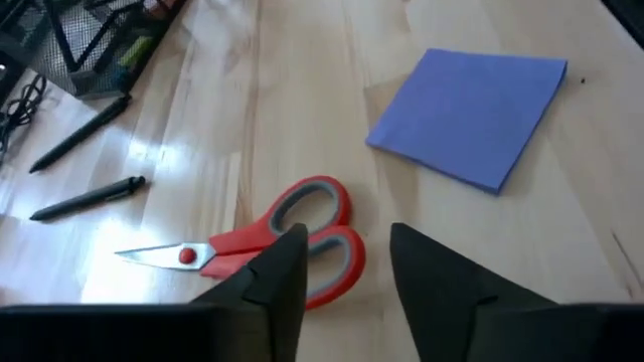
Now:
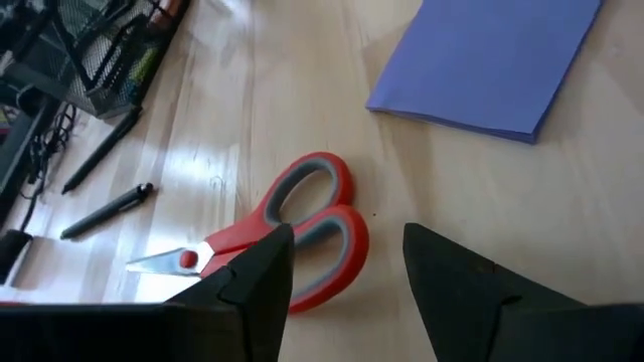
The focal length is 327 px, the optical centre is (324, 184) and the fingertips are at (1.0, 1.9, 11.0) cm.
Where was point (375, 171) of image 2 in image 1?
[370, 197]
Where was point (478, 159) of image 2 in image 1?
[454, 200]
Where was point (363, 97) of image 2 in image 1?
[363, 131]
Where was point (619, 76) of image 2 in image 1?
[559, 156]
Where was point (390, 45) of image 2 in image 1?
[390, 91]
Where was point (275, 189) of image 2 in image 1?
[280, 203]
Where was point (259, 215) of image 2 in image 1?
[264, 224]
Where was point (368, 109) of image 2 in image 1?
[368, 144]
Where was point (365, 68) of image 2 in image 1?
[366, 105]
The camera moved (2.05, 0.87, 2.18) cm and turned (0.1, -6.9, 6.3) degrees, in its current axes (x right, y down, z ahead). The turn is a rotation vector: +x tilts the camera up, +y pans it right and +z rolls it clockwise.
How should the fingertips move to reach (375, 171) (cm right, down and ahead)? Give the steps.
Match in image 1: (370, 197)
Lens distortion: small
Without the rotation = (370, 197) rotated by (-0.1, 6.9, -6.3) degrees = (412, 190)
Shift in x = 412 - 375 = 37 px
Pixels from centre = 412 - 324 = 88 px
Depth = (focal length × move right - pixels from centre × move ahead) / shift = (327 × 2.05 - 88 × 2.18) / 37 = (670.35 - 191.84) / 37 = 478.51 / 37 = 12.9 cm
Right of the camera = (x - centre x) × depth / focal length = (375 - 324) × 12.9 / 327 = 2.0 cm
Down from the camera = (y - centre y) × depth / focal length = (171 - 184) × 12.9 / 327 = -0.5 cm
From the fingertips = (right, down, depth) - fingertips = (2.0, -0.5, 12.9) - (1.0, 1.9, 11.0) = (1.0, -2.4, 1.9) cm
If I closed now, would that point be between the fingertips? no
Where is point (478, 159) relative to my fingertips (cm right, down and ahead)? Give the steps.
Match in image 1: (454, 200)
Lens distortion: small
Without the rotation = (454, 200) rotated by (-0.1, 6.9, -6.3) degrees = (503, 184)
Shift in x = 503 - 478 = 25 px
Pixels from centre = 503 - 324 = 179 px
Depth = (focal length × move right - pixels from centre × move ahead) / shift = (327 × 2.05 - 179 × 2.18) / 25 = (670.35 - 390.22) / 25 = 280.13 / 25 = 11.2 cm
Right of the camera = (x - centre x) × depth / focal length = (478 - 324) × 11.2 / 327 = 5.3 cm
Down from the camera = (y - centre y) × depth / focal length = (159 - 184) × 11.2 / 327 = -0.9 cm
From the fingertips = (right, down, depth) - fingertips = (5.3, -0.9, 11.2) - (1.0, 1.9, 11.0) = (4.3, -2.8, 0.2) cm
If I closed now, would that point be between the fingertips? no
